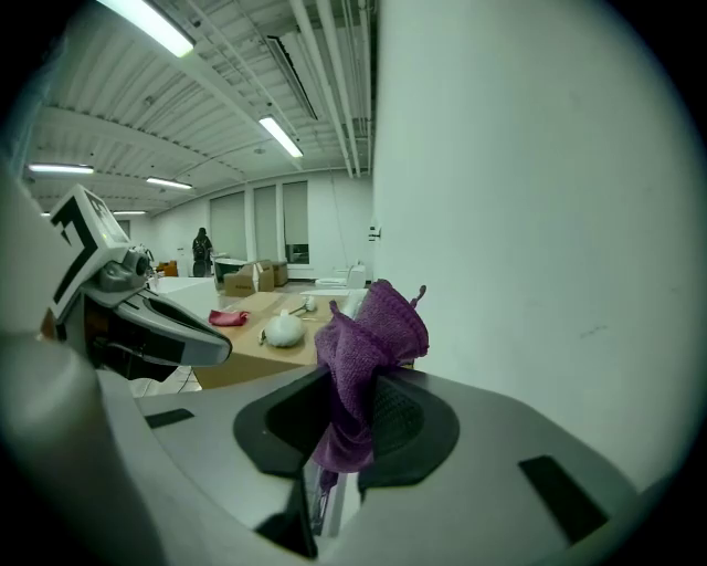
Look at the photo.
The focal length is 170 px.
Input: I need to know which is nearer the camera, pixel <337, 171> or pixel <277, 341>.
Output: Pixel <277, 341>
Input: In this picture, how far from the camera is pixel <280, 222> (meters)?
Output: About 3.85 m
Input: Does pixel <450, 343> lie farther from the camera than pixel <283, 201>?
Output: No
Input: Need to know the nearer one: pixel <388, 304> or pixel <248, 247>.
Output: Pixel <388, 304>
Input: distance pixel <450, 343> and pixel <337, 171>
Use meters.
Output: About 4.18 m
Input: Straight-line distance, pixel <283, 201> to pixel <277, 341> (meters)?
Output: About 4.20 m
